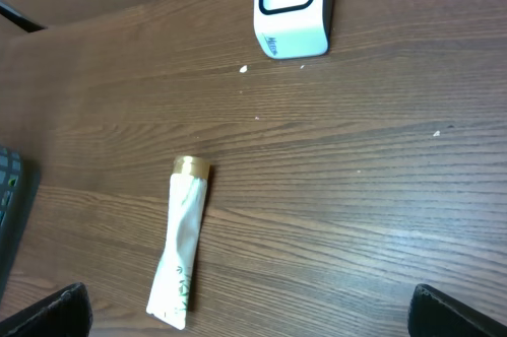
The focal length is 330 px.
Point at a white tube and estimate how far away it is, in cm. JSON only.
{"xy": [188, 181], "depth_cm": 42.0}
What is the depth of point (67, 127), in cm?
64.6
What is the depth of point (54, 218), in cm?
59.2
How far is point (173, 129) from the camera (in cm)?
51.6
